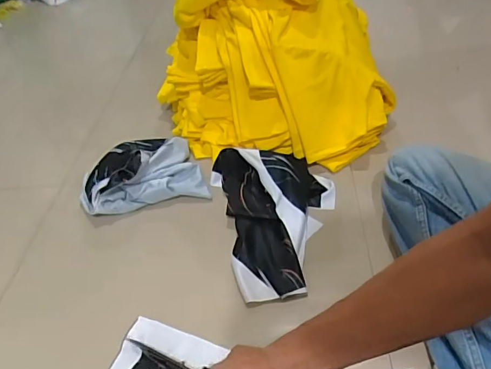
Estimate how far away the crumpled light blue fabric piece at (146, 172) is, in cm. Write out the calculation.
Endpoints: (80, 195), (202, 174)
True span ≈ 24.4 cm
Span in the image = √((202 − 80)² + (195 − 174)²) = 124 px
Focal length ≈ 430 px
Depth = focal length × true span / span in the image = 430 × 24.4 / 124 = 84.6 cm
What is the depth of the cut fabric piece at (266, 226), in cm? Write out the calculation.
Endpoints: (270, 151), (270, 301)
True span ≈ 26.3 cm
Span in the image = 301 − 151 = 150 px
Depth = focal length × true span / span in the image = 430 × 26.3 / 150 = 75.4 cm
